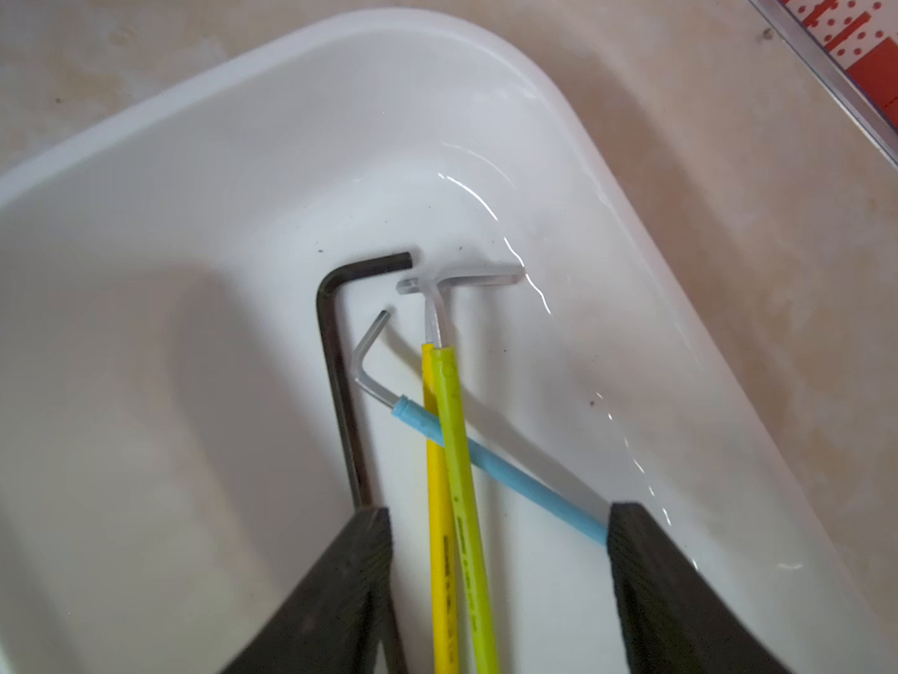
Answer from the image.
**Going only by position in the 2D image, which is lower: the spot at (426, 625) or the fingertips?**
the spot at (426, 625)

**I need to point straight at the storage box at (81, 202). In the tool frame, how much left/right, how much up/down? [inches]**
left: 4.1; up: 2.4

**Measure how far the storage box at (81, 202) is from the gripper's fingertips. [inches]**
5.0

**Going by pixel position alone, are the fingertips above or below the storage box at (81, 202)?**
below

